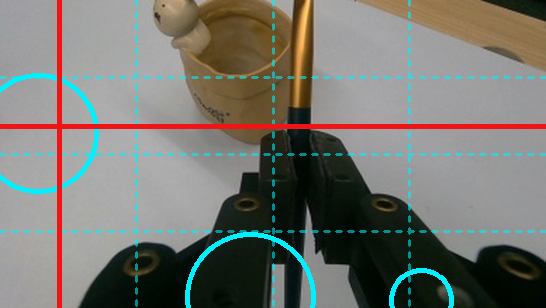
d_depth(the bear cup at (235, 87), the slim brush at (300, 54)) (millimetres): 99
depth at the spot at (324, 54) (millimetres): 281
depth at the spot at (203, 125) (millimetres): 251
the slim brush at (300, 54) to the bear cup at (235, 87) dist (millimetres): 104
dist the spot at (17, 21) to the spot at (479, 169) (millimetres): 470
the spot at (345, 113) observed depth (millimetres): 248
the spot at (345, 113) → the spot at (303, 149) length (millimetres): 172
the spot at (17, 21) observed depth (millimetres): 332
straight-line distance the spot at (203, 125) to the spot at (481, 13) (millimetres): 317
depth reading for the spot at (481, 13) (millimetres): 322
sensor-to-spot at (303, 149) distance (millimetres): 86
